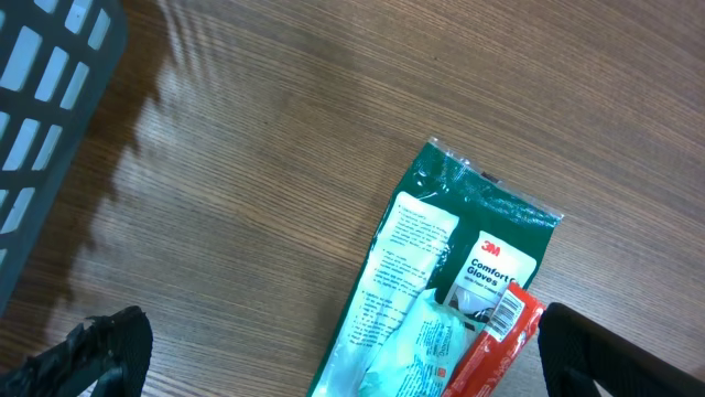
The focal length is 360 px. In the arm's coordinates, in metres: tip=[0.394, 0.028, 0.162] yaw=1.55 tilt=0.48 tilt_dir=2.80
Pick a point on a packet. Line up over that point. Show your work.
Packet: pixel (508, 332)
Going straight down, the gripper lands at: (313, 243)
Offset right in the picture ~ 0.128 m
Offset up in the picture ~ -0.055 m
Picture right, in the arm's axes = (cos(yaw), sin(yaw)) = (cos(1.55), sin(1.55)) = (0.021, 1.000)
Picture up, in the arm's axes = (-sin(yaw), cos(yaw)) = (-1.000, 0.021)
Move = offset right * picture right + offset up * picture up = 0.128 * (0.021, 1.000) + (-0.055) * (-1.000, 0.021) = (0.058, 0.127) m
New position = tip + move = (0.394, 0.028) + (0.058, 0.127) = (0.452, 0.155) m
Length of the move = sqrt(0.058**2 + 0.127**2) = 0.140 m
Lined up before moving (within 0.02 m)? 0.140 >= 0.02, so no
